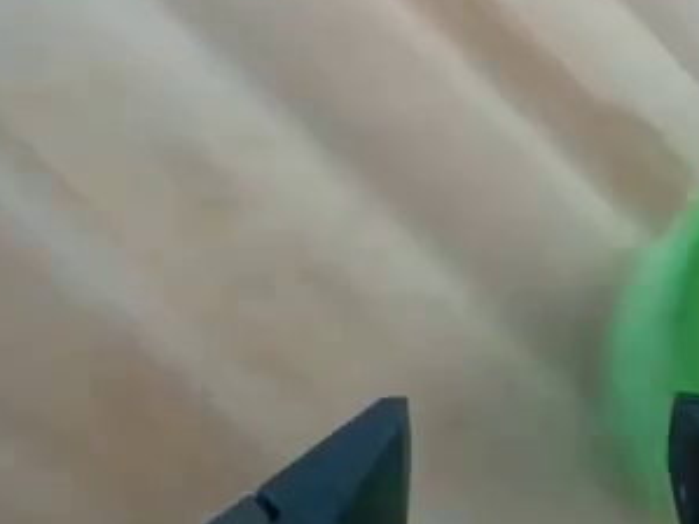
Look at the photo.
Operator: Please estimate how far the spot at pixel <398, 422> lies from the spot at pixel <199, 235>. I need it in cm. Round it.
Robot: 9 centimetres
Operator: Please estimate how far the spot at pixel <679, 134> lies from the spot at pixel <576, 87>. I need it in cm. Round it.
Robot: 3 centimetres
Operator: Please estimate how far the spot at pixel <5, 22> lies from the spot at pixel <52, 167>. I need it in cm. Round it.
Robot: 3 centimetres
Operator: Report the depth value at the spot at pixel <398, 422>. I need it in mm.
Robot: 93 millimetres
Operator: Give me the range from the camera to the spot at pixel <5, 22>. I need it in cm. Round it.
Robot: 17 centimetres
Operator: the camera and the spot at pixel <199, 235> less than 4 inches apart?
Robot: No
